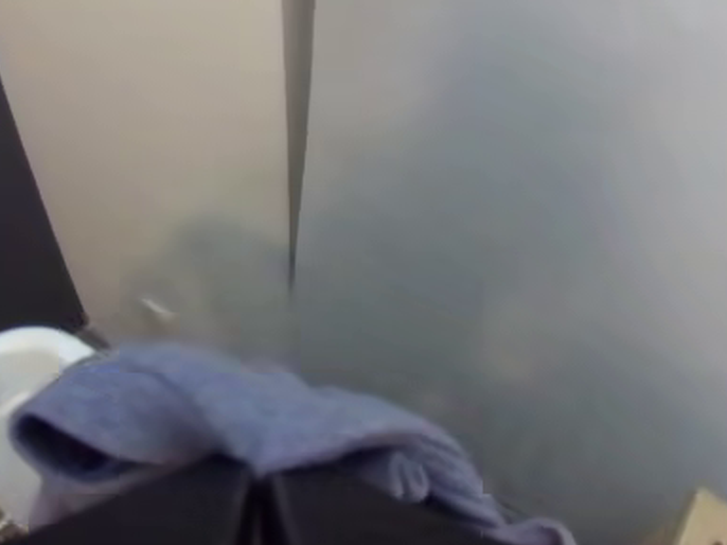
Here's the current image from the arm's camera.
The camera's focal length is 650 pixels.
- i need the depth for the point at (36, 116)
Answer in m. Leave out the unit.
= 0.830
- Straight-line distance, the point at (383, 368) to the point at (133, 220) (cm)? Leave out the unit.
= 39.7
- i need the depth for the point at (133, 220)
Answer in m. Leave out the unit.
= 0.824
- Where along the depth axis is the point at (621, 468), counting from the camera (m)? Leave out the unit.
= 0.529
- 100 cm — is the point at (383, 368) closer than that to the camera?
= Yes
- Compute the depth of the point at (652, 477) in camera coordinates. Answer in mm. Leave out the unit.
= 509
